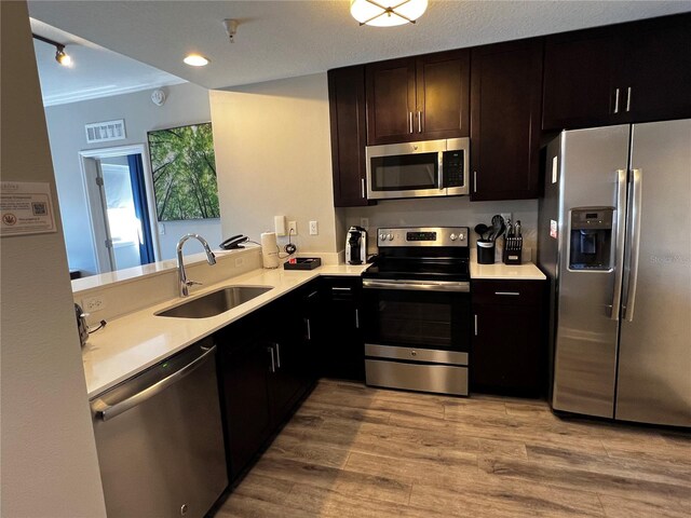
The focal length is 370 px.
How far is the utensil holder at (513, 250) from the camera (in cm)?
273.0
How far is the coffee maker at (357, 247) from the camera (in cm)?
299.2
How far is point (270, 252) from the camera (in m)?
3.004
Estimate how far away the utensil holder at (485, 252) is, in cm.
277.3
